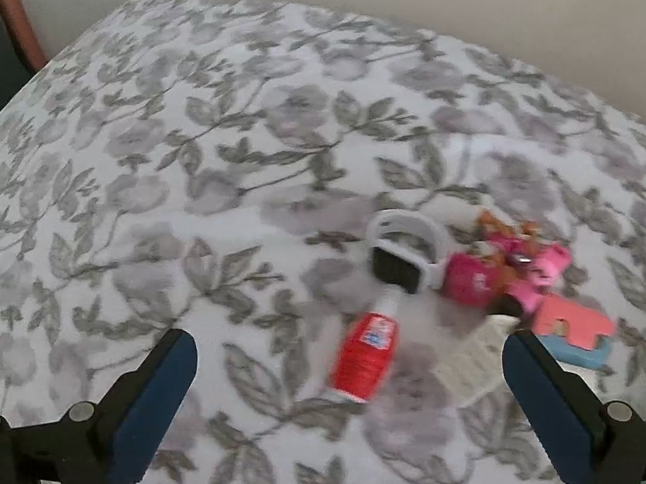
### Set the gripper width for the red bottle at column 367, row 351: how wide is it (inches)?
1.2 inches

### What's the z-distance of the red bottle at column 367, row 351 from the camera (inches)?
8.2 inches

